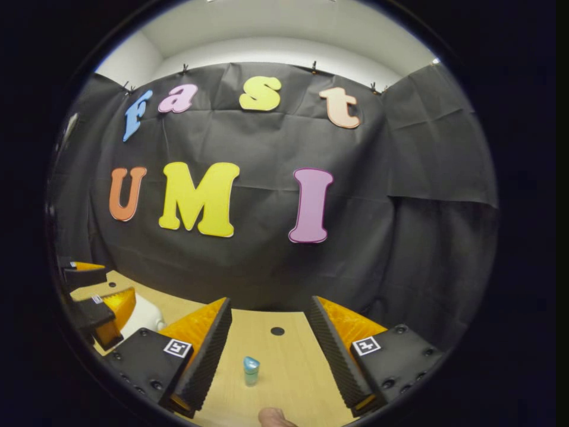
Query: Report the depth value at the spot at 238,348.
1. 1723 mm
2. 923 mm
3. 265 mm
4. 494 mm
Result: 4.
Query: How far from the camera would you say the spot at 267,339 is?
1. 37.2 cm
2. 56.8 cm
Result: 2.
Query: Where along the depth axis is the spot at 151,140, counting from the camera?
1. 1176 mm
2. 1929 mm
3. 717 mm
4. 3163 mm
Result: 3.
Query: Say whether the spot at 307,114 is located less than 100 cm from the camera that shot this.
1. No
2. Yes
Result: 2.
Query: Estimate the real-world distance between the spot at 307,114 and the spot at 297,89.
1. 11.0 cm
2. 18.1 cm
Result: 2.
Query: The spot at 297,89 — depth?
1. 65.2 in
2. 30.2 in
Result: 2.
